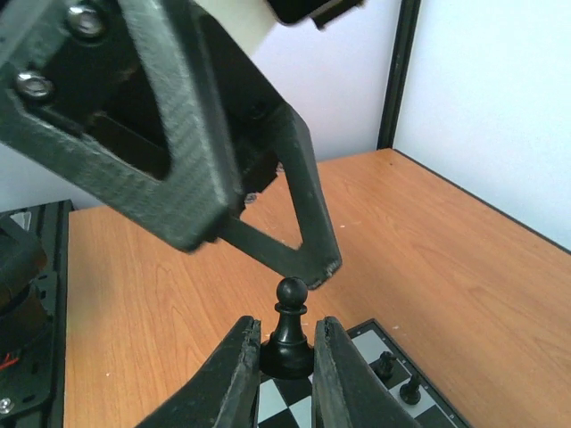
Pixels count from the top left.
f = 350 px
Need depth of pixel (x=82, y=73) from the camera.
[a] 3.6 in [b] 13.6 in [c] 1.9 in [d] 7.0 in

[a]

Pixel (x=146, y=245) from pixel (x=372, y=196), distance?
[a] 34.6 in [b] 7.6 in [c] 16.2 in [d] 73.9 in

[c]

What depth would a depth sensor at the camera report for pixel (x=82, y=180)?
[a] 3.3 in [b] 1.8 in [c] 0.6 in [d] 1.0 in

[a]

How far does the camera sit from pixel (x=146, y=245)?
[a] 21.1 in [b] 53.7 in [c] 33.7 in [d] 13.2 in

[a]

